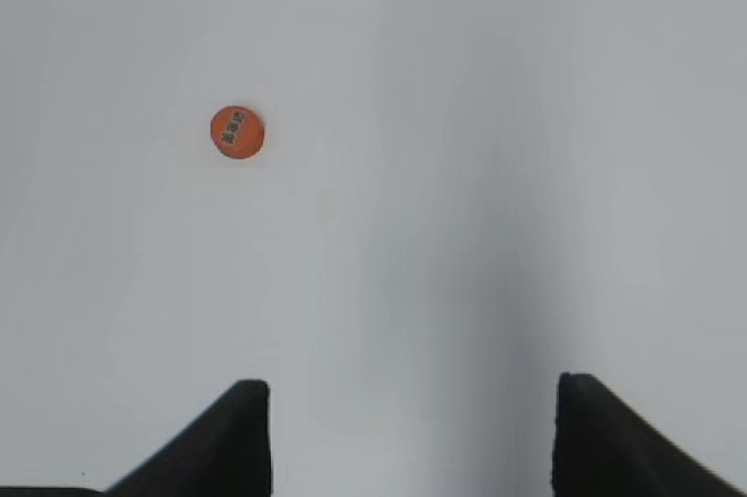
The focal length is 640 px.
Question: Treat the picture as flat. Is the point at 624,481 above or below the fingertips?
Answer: below

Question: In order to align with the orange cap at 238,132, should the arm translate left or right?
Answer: left

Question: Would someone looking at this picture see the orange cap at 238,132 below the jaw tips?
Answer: no

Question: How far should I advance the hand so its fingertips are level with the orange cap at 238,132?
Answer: approx. 11.2 in

